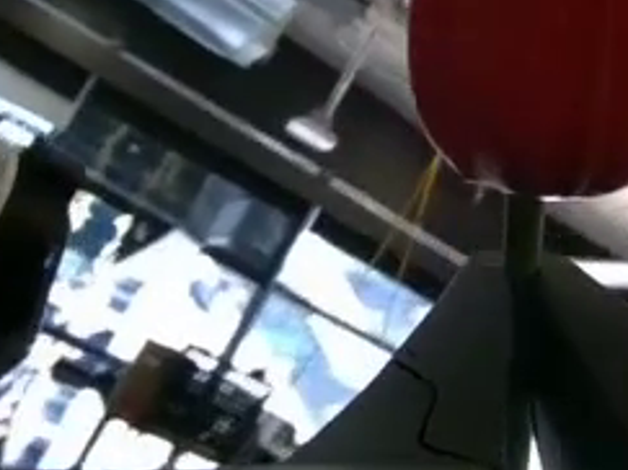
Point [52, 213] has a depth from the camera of 310 mm.
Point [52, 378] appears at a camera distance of 3823 mm.
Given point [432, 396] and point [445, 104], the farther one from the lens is point [445, 104].
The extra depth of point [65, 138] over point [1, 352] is 3999 mm.
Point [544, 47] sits 88 mm from the camera.
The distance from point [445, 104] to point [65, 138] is 4394 mm.
